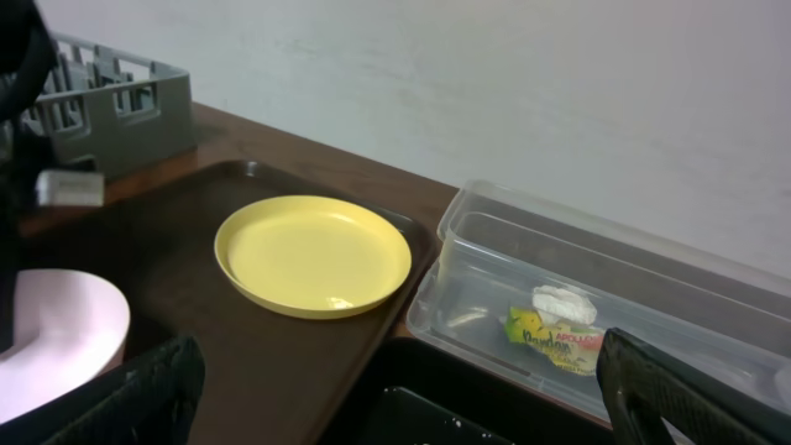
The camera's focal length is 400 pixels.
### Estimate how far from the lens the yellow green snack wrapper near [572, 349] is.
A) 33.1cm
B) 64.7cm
A)

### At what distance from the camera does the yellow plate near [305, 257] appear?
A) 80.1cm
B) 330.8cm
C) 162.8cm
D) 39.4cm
D)

